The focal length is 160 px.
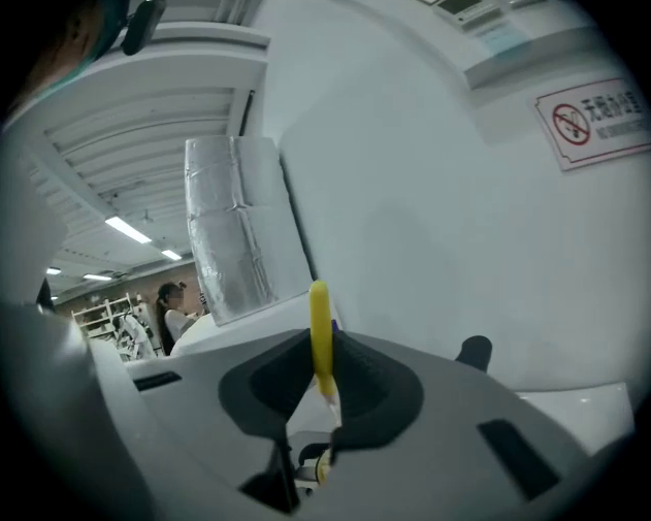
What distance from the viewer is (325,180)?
0.43 metres

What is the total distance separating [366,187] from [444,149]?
0.591 feet

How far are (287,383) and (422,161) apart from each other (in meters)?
0.35

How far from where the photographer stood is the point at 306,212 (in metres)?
0.55

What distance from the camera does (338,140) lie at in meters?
0.35

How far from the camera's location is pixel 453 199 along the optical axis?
0.673 ft

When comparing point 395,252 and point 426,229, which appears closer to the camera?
point 426,229

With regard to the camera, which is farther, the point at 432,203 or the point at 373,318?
the point at 373,318

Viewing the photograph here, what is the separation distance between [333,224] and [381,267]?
19.0 cm

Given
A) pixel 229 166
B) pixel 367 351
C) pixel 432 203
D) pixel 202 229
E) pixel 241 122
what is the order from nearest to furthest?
1. pixel 367 351
2. pixel 432 203
3. pixel 202 229
4. pixel 229 166
5. pixel 241 122

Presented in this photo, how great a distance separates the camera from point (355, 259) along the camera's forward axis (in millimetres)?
417

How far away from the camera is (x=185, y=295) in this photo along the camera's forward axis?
3384mm

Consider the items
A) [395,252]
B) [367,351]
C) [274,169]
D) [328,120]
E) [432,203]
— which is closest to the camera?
[367,351]

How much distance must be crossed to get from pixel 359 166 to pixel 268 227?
35.1 centimetres

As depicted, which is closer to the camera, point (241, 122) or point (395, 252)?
point (395, 252)

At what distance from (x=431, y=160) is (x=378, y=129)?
0.14 meters

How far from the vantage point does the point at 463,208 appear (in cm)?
19.6

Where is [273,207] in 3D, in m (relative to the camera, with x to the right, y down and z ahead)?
(-0.188, -0.191, 0.536)

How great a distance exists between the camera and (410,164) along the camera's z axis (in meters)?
0.24

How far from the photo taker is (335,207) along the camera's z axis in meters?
0.43

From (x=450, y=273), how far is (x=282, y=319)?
431mm

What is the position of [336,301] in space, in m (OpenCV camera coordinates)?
(0.039, 0.142, 0.524)

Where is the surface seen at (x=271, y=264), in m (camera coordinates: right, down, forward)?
(-0.179, 0.014, 0.505)
